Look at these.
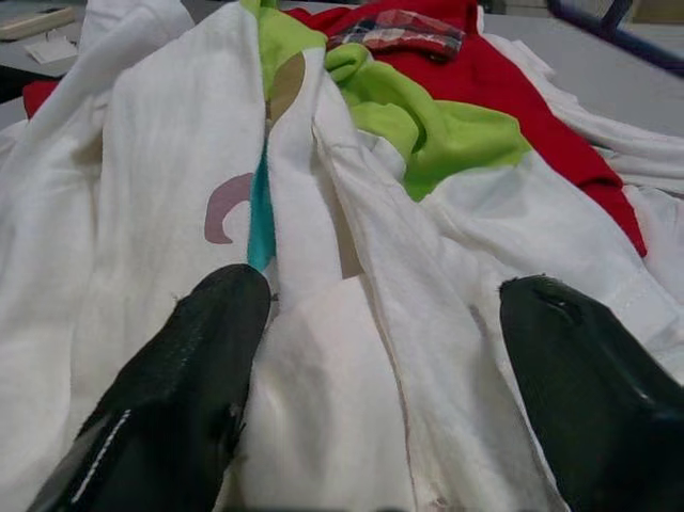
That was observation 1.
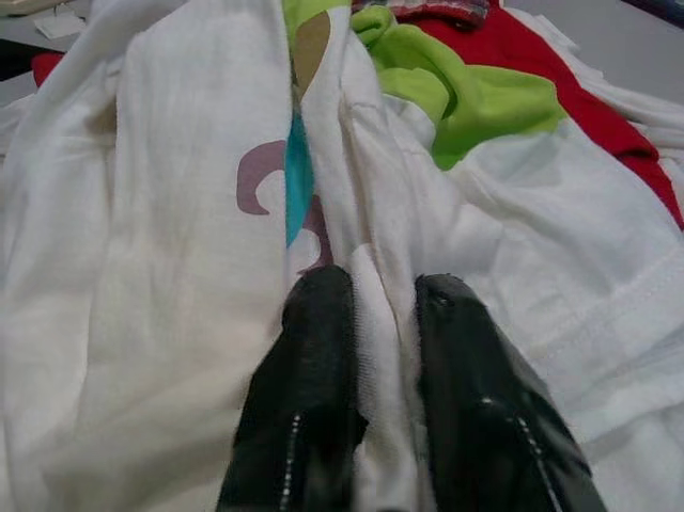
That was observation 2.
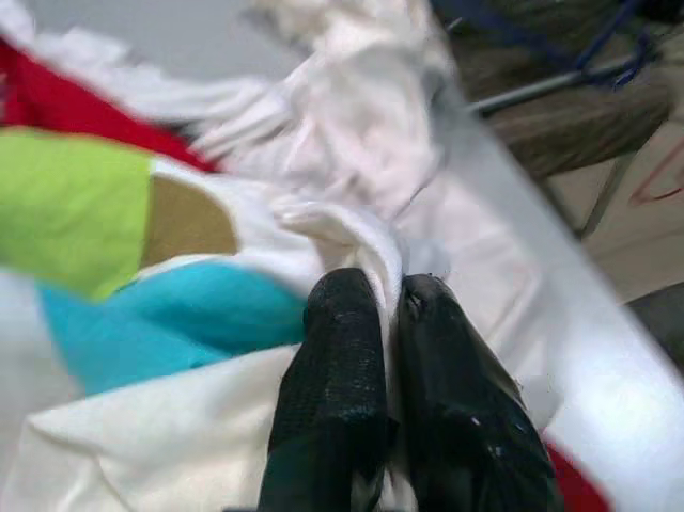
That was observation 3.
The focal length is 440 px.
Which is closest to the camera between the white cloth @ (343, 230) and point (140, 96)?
For the white cloth @ (343, 230) versus point (140, 96), closer to the camera is the white cloth @ (343, 230).
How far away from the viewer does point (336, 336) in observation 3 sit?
Point (336, 336) in observation 3 appears at a camera distance of 6.7 centimeters.
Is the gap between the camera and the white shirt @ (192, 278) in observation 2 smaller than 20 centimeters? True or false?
True
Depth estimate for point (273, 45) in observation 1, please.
The scene depth at point (273, 45) in observation 1 is 16.3 centimeters.
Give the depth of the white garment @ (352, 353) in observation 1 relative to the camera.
The scene depth at the white garment @ (352, 353) in observation 1 is 8.9 centimeters.
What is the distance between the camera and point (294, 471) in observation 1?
Point (294, 471) in observation 1 has a depth from the camera of 7.9 centimeters.
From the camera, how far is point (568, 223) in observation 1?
The range from the camera to point (568, 223) in observation 1 is 15.2 centimeters.
